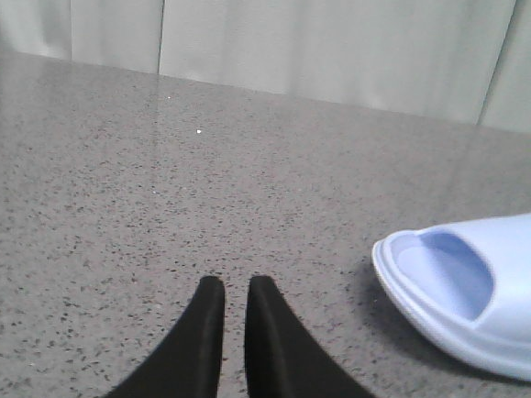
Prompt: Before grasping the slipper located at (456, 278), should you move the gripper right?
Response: yes

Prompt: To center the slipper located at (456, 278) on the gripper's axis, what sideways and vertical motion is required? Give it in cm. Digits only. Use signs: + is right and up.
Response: [12.0, -6.4]

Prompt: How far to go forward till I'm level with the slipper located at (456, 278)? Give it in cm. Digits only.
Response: 11.3

